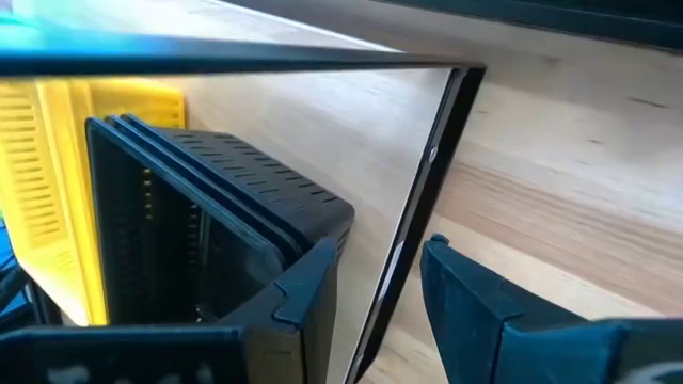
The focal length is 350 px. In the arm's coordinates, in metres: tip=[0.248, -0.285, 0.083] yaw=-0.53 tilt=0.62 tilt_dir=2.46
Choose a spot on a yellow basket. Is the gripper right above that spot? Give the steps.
Yellow basket: pixel (46, 106)
Going straight down, the gripper lands at: (466, 191)
Gap right in the image ≈ -0.147 m
Gap up in the image ≈ 0.044 m
Image right, in the arm's axes = (cos(yaw), sin(yaw)) = (cos(-0.53), sin(-0.53)) = (0.863, -0.506)
Image up, in the arm's axes = (-sin(yaw), cos(yaw)) = (0.506, 0.863)
Move = gap right × image right + gap up × image up = -0.147 × (0.863, -0.506) + 0.044 × (0.506, 0.863) = (-0.105, 0.112) m
New position = tip + move = (0.248, -0.285) + (-0.105, 0.112) = (0.143, -0.173) m
Distance to move = √((-0.105)² + 0.112²) = 0.154 m
Lined up (within 0.02 m)? 0.154 ≥ 0.02, so no
